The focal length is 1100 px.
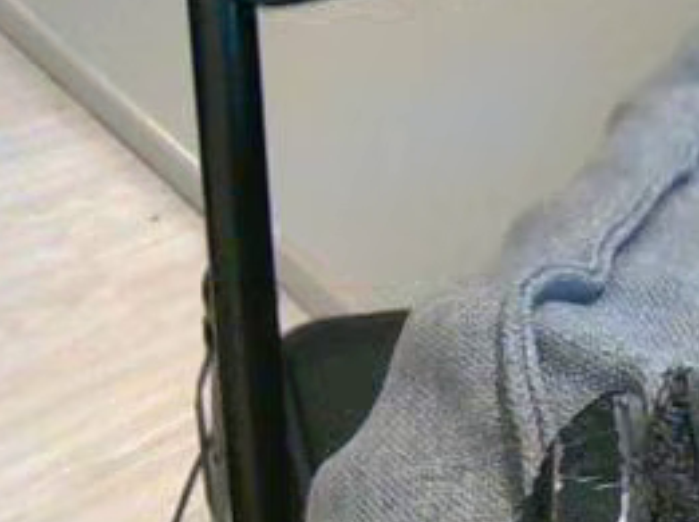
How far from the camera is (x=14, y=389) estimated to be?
3.311 feet

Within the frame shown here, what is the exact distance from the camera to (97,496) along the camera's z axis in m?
0.944

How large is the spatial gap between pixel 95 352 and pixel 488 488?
3.128ft

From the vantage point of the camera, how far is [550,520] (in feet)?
0.267

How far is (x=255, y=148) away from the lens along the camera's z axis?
362 millimetres

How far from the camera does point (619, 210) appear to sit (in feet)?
0.507

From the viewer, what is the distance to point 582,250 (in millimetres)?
143

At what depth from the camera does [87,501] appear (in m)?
0.940

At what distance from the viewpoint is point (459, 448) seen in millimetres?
119

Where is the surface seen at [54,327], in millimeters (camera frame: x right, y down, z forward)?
(-265, 61, 1049)

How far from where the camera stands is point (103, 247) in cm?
110.7

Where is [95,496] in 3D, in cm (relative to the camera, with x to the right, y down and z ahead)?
(-20.6, 19.4, 94.3)

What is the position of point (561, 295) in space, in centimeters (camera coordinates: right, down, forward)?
(2.7, 0.4, 13.6)
